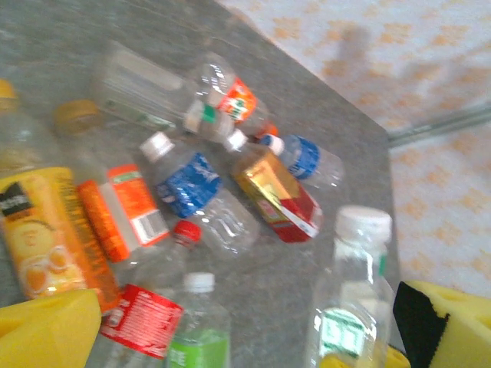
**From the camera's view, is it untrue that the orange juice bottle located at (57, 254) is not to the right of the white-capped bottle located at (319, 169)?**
no

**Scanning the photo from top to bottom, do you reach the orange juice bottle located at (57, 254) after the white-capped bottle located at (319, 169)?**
yes

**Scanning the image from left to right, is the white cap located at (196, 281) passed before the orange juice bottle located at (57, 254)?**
no

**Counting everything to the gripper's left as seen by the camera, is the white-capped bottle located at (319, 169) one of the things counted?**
no

